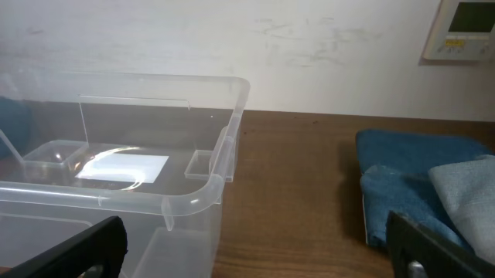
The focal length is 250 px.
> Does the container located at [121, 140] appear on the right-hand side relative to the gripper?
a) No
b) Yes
a)
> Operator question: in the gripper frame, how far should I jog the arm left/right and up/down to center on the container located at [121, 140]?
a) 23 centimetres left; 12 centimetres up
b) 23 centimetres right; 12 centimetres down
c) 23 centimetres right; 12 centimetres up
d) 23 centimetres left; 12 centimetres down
d)
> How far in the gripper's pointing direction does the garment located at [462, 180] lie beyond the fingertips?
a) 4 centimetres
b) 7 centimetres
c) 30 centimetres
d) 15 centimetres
d)
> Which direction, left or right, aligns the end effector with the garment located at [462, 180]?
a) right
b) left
a)
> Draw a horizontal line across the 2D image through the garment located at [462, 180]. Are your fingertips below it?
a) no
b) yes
b)
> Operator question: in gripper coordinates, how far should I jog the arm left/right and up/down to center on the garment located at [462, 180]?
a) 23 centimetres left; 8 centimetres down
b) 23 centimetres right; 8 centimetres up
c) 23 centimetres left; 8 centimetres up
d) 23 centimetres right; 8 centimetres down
d)
